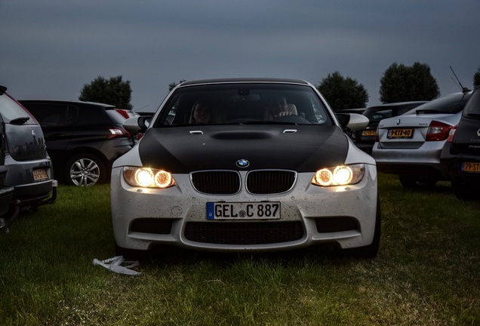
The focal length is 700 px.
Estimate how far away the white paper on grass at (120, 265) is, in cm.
535.5
